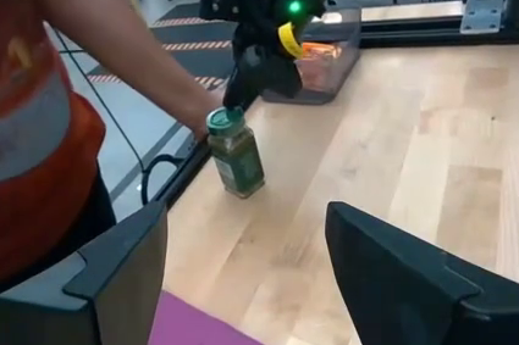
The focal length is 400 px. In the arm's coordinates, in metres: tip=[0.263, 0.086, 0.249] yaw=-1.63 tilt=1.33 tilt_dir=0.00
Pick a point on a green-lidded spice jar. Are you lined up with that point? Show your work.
Green-lidded spice jar: at (237, 159)
Spot straight below the gripper: below the picture
Offset right in the picture ≈ -0.028 m
Offset up in the picture ≈ 0.314 m
Picture right, in the arm's axes = (cos(yaw), sin(yaw)) = (cos(-1.63), sin(-1.63)) = (-0.059, -0.998)
Picture up, in the arm's axes = (-sin(yaw), cos(yaw)) = (0.998, -0.059)
Move = offset right × picture right + offset up × picture up = -0.028 × (-0.059, -0.998) + 0.314 × (0.998, -0.059) = (0.315, 0.009) m
New position = tip + move = (0.263, 0.086) + (0.315, 0.009) = (0.578, 0.095) m
Length of the move = √(0.315² + 0.009²) = 0.315 m
Lined up (within 0.02 m)? 0.315 ≥ 0.02, so no
